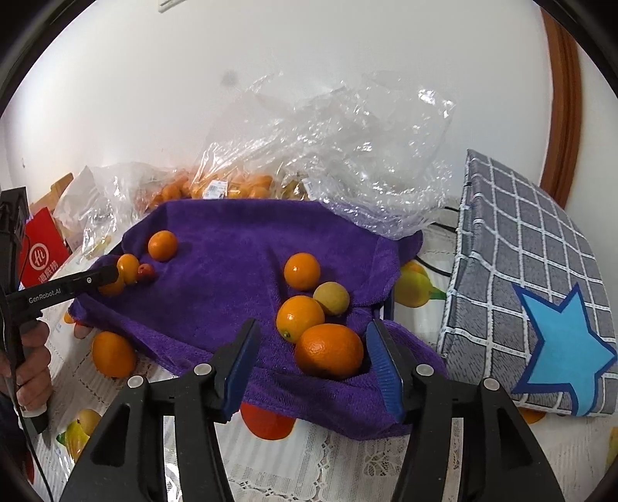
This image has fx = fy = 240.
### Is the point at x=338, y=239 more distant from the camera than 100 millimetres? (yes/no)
Yes.

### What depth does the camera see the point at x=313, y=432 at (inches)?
Approximately 4.7 inches.

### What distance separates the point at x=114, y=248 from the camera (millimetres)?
Approximately 233 millimetres.

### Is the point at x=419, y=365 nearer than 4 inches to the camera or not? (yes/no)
Yes.

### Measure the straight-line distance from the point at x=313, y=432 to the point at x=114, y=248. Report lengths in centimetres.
Approximately 31.4 centimetres.

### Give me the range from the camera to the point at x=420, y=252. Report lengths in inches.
Approximately 9.8 inches.

